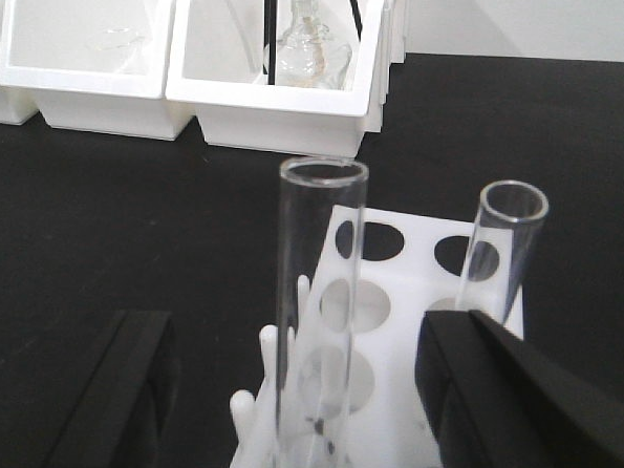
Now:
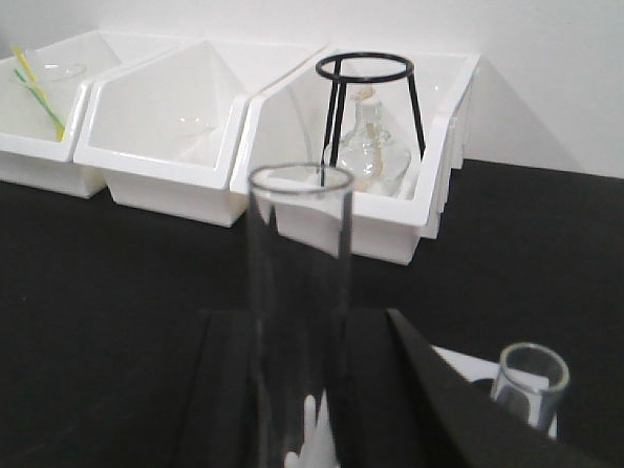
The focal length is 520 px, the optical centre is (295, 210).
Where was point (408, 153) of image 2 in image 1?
[349, 48]
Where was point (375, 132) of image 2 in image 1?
[314, 27]
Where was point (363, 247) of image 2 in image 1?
[307, 145]
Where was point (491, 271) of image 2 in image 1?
[434, 156]
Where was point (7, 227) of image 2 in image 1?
out of view
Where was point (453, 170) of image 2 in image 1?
[394, 63]
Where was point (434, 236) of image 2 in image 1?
[378, 130]
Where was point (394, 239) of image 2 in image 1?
[338, 135]
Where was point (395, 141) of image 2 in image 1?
[335, 35]
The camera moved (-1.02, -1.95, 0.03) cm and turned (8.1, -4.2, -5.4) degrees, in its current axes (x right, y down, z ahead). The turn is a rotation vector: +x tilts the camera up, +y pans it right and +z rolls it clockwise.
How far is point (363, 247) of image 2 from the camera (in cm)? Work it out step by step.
Match in image 1: (307, 145)
Lens distortion: small
Without the rotation = (307, 145) rotated by (-8.1, 4.2, 5.4) degrees = (348, 222)
Disparity in y = 222 - 247 = -25 px
Pixels from centre = 222 - 210 = 12 px
Depth = (focal length × move down - pixels from centre × move ahead) / disparity = (520 × (-1.95) - 12 × 0.03) / (-25) = (-1014 - 0.36) / (-25) = -1014.36 / (-25) = 40.6 cm
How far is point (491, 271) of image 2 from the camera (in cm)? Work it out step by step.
Match in image 1: (434, 156)
Lens distortion: small
Without the rotation = (434, 156) rotated by (-8.1, 4.2, 5.4) degrees = (476, 245)
Disparity in y = 245 - 271 = -26 px
Pixels from centre = 245 - 210 = 35 px
Depth = (focal length × move down - pixels from centre × move ahead) / disparity = (520 × (-1.95) - 35 × 0.03) / (-26) = (-1014 - 1.05) / (-26) = -1015.05 / (-26) = 39.0 cm
